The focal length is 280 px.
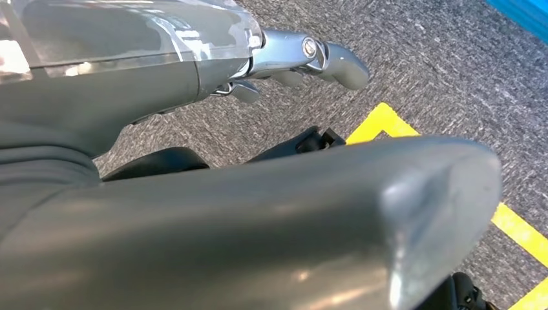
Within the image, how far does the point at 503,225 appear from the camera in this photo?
54.1cm

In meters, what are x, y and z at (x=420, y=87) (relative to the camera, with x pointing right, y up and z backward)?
(0.294, 0.132, -0.559)

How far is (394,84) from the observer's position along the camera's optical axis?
1.861 feet

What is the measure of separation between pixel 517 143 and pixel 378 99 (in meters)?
0.27

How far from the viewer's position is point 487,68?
53.7 cm

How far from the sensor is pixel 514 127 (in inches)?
20.82

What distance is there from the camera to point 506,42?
530 millimetres

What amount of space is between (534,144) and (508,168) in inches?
2.49

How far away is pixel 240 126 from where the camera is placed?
0.62 meters

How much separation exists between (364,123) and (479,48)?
259mm

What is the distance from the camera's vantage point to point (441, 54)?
0.55 m

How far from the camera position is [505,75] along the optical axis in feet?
1.74

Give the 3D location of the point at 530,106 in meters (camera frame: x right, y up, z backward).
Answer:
(0.485, 0.088, -0.524)

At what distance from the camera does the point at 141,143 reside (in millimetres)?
666

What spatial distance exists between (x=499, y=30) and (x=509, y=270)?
1.540ft

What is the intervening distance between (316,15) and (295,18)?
0.150ft

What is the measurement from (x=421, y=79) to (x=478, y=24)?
0.15m

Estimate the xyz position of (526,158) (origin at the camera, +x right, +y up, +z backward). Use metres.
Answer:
(0.481, -0.010, -0.526)
